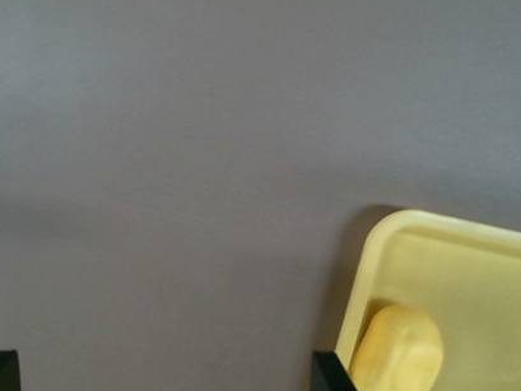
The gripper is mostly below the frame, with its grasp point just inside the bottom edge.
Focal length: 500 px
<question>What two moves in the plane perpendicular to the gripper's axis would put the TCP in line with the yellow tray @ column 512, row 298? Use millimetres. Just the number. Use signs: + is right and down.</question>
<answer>(+286, +50)</answer>
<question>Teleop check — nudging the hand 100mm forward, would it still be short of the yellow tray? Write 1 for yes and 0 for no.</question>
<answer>1</answer>
